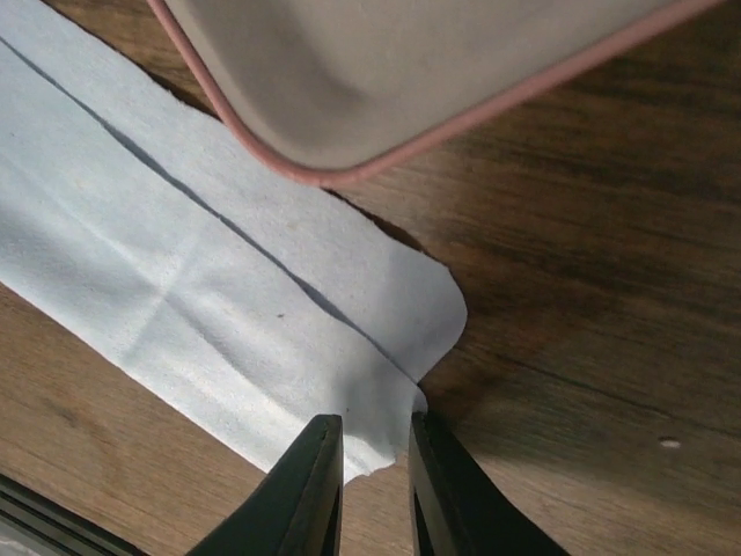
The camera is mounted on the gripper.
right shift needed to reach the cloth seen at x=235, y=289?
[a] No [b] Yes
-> a
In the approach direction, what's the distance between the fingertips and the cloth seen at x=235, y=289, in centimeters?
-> 1.3 centimeters
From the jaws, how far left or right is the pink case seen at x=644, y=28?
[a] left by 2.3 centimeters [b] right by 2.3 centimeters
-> b
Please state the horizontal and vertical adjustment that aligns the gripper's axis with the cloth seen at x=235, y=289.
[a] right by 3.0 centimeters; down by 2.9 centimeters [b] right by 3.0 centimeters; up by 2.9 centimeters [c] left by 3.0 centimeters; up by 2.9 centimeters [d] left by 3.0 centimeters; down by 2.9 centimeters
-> c
